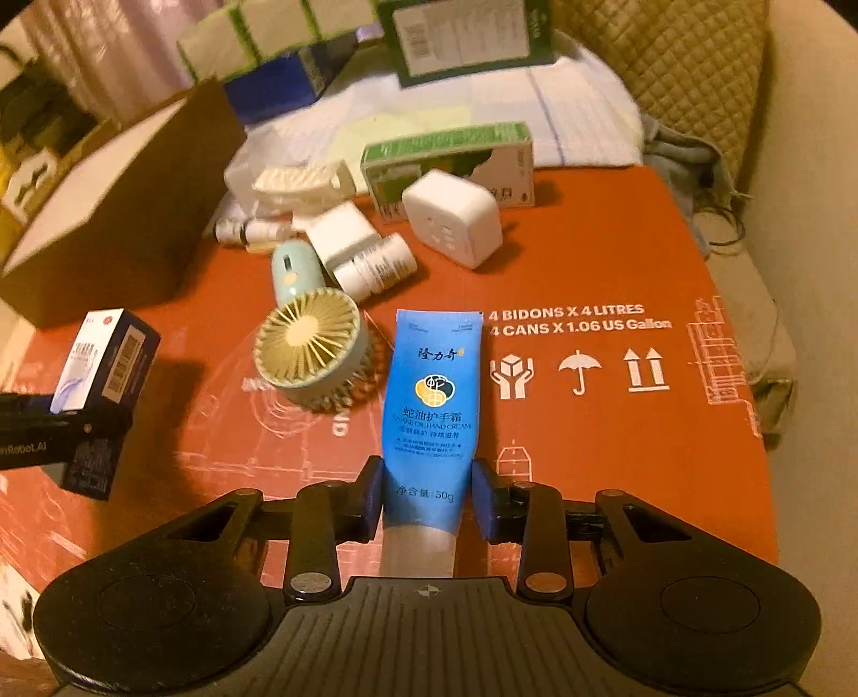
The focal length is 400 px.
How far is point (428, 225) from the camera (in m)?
0.24
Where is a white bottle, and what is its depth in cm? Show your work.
Location: (376, 269)
Edge pixels: (365, 251), (388, 288)
Size in pixels = √((388 - 365)² + (288 - 251)²) = 44 px
Real size ≈ 2.7 cm
Distance from the camera = focal length × real size / size in pixels = 400 × 2.7 / 44 = 24.5 cm
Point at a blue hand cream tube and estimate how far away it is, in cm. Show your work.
Location: (430, 429)
Edge pixels: (382, 442), (476, 445)
Size in pixels = √((476 - 382)² + (445 - 442)²) = 94 px
Real size ≈ 3.4 cm
Distance from the camera = focal length × real size / size in pixels = 400 × 3.4 / 94 = 14.5 cm
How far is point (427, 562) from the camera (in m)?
0.12
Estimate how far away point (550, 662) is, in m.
0.04
